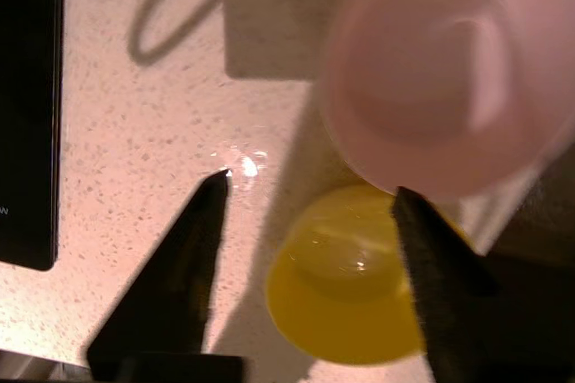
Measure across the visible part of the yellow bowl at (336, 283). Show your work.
Physical size: about 12.3 cm
Endpoints: (319, 198), (353, 365)
Apparent size = sqrt((353 - 319)^2 + (365 - 198)^2) = 170 px
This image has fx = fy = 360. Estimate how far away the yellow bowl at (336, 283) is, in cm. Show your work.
Depth = focal length * physical size / apparent size = 360 * 12.3 / 170 = 26.0 cm
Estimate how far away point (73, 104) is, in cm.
22.2
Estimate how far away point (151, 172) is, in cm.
24.8
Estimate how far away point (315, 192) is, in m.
0.246
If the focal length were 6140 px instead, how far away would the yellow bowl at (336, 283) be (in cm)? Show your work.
Depth = focal length * physical size / apparent size = 6140 * 12.3 / 170 = 444.2 cm
